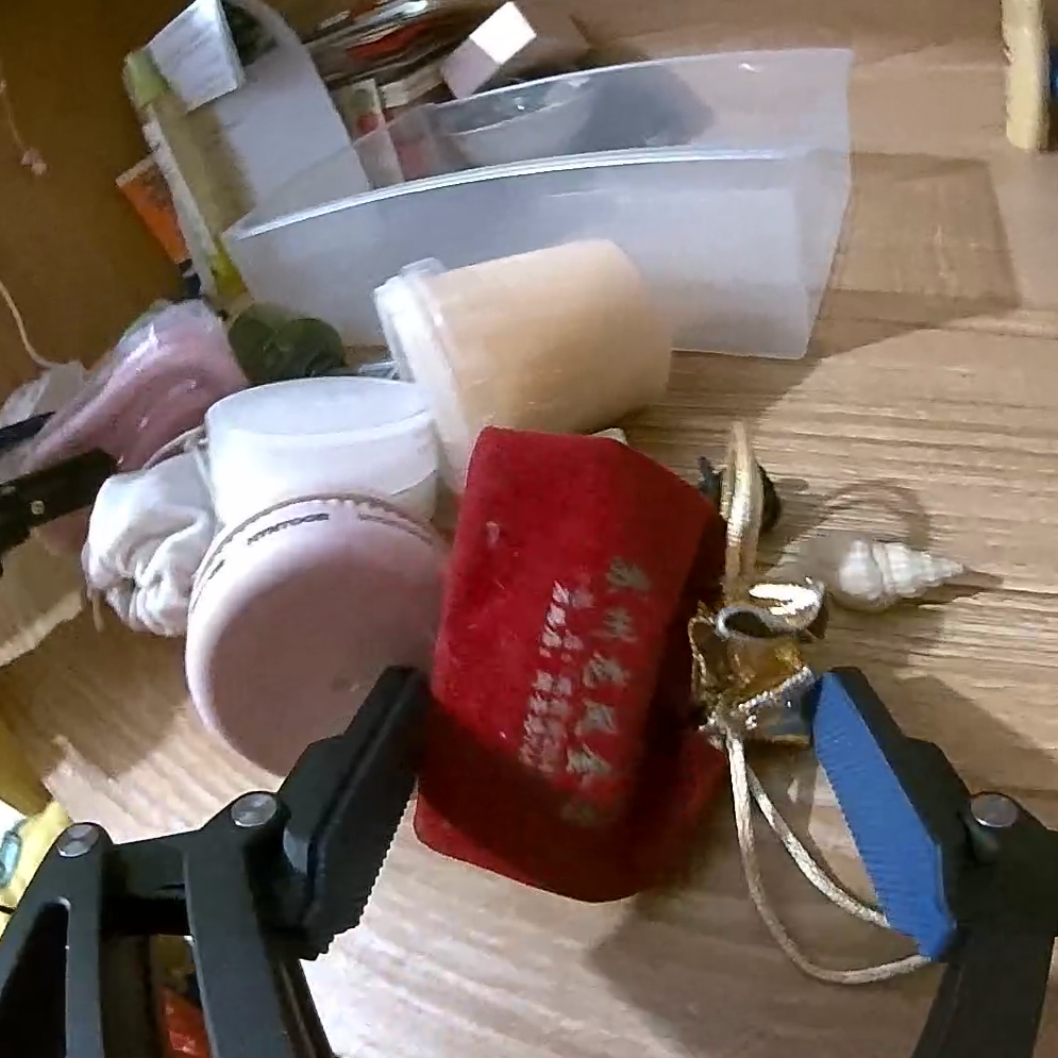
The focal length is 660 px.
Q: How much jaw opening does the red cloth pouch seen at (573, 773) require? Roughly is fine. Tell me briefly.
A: Width-wise, the red cloth pouch seen at (573, 773) comes in at 4 cm.
